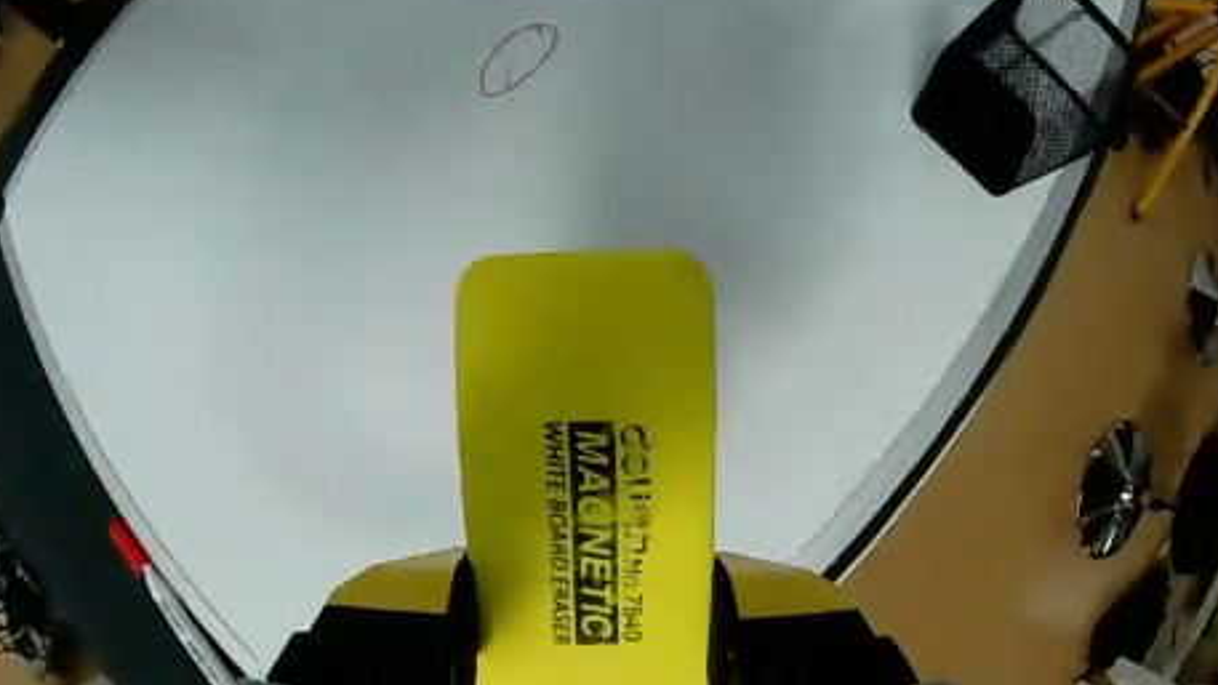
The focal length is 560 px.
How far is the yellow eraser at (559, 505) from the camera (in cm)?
9.7
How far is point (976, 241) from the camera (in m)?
0.24
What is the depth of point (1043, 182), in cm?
24.5
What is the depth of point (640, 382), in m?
0.10
